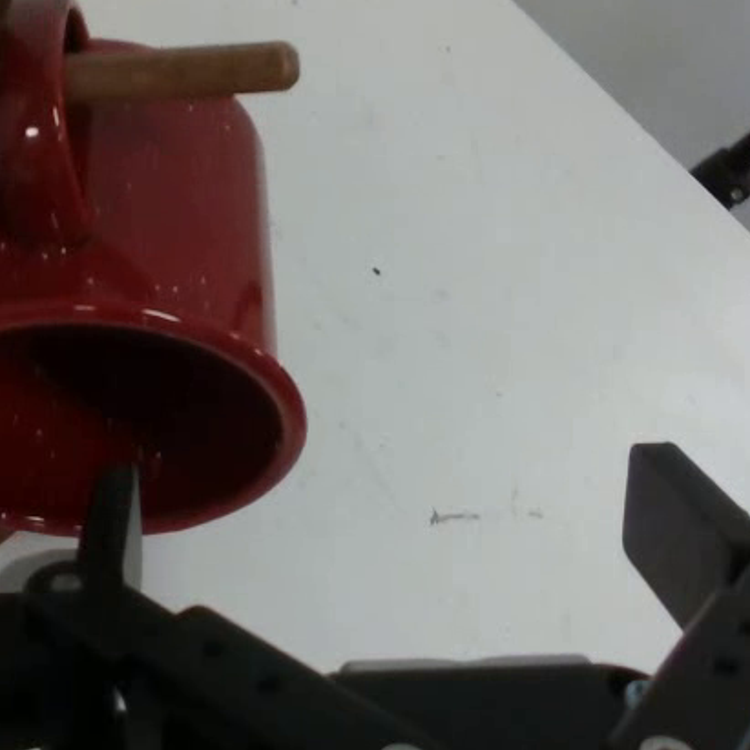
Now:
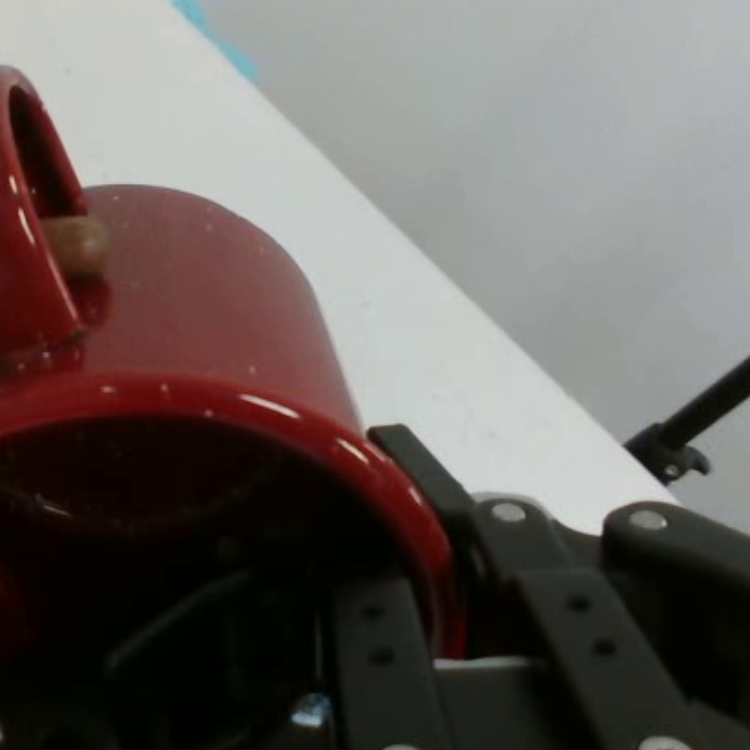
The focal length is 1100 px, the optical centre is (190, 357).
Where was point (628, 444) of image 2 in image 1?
[696, 169]
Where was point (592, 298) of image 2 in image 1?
[661, 17]
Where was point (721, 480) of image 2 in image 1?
out of view
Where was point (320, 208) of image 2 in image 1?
out of view
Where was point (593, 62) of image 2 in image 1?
out of view
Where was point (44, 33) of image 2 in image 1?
out of view
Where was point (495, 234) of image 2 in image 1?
out of view
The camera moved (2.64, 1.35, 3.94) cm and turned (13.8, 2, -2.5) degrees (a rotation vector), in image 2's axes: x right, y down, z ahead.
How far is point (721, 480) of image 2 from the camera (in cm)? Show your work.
Same point in image 1: out of view, so can't triangulate
Depth by eye ≈ 93.3 cm
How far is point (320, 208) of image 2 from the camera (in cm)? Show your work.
Same point in image 1: out of view, so can't triangulate
Depth by eye ≈ 52.3 cm
